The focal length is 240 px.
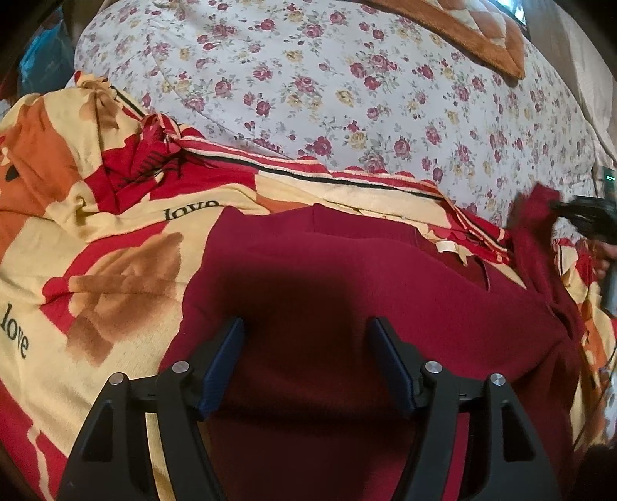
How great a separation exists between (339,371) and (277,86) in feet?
1.046

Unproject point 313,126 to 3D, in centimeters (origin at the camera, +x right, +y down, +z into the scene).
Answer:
(0.6, -16.7, 26.8)

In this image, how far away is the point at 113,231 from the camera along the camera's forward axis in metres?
0.162

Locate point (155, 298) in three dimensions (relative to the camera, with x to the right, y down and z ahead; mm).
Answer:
(-91, 24, 119)

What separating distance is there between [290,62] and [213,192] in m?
0.216

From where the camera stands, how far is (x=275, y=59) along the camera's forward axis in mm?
240

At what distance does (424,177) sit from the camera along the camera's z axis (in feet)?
0.956

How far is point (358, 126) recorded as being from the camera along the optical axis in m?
0.268

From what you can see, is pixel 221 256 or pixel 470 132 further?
pixel 470 132

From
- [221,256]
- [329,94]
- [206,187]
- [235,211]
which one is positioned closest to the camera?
[221,256]

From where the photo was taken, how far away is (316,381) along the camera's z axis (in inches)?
3.89

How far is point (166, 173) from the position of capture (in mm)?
227

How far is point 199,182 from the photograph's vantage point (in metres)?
0.235

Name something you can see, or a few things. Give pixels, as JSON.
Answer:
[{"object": "orange checked cloth", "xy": [478, 30]}, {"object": "blue bag", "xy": [42, 58]}]

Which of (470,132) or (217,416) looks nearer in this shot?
(217,416)

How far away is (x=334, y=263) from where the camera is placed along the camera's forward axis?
0.437 ft

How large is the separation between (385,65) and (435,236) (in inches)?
9.93

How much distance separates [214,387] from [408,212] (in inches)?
11.34
